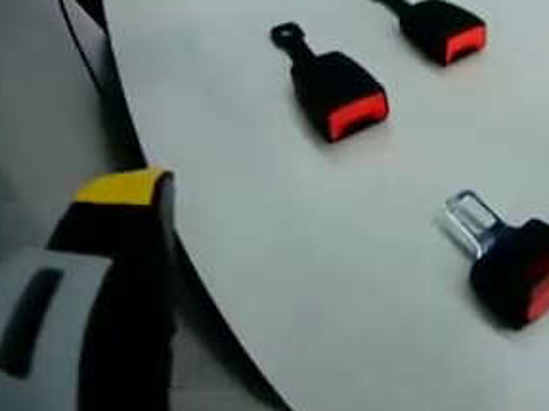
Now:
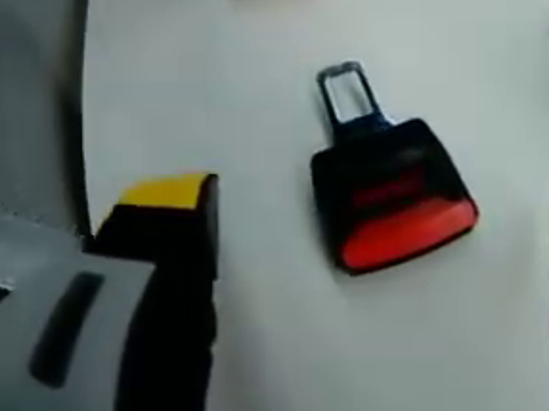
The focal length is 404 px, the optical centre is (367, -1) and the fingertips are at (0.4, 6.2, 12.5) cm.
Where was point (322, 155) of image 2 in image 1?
[482, 258]
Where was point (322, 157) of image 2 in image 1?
[482, 259]
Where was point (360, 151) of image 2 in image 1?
[513, 244]
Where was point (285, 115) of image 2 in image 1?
[421, 243]
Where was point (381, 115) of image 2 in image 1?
[504, 222]
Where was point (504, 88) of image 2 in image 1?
out of view
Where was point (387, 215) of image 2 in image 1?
[544, 280]
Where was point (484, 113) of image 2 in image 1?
out of view
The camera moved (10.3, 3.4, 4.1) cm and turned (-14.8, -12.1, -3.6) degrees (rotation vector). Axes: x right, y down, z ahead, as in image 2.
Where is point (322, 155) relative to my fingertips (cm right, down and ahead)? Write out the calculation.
Same point in image 1: (482, 258)
Lens distortion: too large to triangulate
Depth by eye ≈ 13.7 cm
Right of the camera ≈ -1.6 cm
Down from the camera ≈ 5.6 cm
From the fingertips = (right, down, depth) - fingertips = (-1.6, 5.6, 13.7) - (0.4, 6.2, 12.5) = (-2.0, -0.6, 1.2) cm
If I closed now, would that point be between the fingertips? maybe
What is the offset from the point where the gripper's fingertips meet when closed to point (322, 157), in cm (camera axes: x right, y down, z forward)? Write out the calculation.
Same point in image 1: (482, 259)
Lens distortion: too large to triangulate
Depth by eye ≈ 13.6 cm
Right of the camera ≈ -1.6 cm
Down from the camera ≈ 5.7 cm
From the fingertips = (right, down, depth) - fingertips = (-1.6, 5.7, 13.6) - (0.4, 6.2, 12.5) = (-2.0, -0.5, 1.1) cm
If I closed now, would that point be between the fingertips? maybe
